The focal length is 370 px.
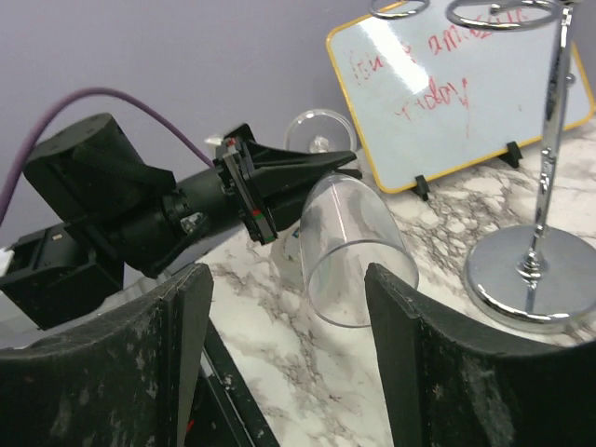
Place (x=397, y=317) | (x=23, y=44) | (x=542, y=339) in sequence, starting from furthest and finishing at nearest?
(x=23, y=44) > (x=542, y=339) > (x=397, y=317)

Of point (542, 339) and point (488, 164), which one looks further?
point (488, 164)

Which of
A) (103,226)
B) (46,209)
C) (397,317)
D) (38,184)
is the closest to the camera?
(397,317)

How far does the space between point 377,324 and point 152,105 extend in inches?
21.88

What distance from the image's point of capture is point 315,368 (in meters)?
0.44

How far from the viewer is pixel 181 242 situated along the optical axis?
30.3 centimetres

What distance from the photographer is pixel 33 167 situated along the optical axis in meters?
0.24

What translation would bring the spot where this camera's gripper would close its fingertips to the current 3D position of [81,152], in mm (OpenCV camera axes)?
(-142, -69, 94)

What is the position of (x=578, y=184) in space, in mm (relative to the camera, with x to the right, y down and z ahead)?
(390, -58, 506)

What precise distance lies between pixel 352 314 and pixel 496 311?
0.28 m

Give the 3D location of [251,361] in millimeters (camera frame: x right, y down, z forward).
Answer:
(-64, 177, 476)

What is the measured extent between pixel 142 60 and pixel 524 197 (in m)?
0.59

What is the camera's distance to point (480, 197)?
55.0 cm

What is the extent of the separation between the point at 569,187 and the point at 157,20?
63.4 cm

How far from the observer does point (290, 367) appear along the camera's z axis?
45.0 cm

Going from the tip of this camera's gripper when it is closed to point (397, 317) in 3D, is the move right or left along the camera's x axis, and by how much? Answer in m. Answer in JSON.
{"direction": "right", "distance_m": 0.032}

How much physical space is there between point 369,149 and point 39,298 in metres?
0.47

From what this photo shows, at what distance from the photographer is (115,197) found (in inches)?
10.73

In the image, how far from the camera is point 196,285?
126 millimetres

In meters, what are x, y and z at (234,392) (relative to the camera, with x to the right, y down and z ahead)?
(-0.083, 0.208, 0.453)

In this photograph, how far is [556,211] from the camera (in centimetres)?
48.6

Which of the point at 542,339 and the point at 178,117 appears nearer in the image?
the point at 542,339

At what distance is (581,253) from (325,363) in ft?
1.06

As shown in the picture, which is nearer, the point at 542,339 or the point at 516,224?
the point at 542,339

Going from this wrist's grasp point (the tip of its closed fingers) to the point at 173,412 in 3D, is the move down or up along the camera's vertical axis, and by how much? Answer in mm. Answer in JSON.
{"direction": "down", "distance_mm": 34}

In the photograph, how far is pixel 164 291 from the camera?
0.11 meters

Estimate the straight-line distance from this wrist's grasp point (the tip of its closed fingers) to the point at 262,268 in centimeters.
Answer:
45.3
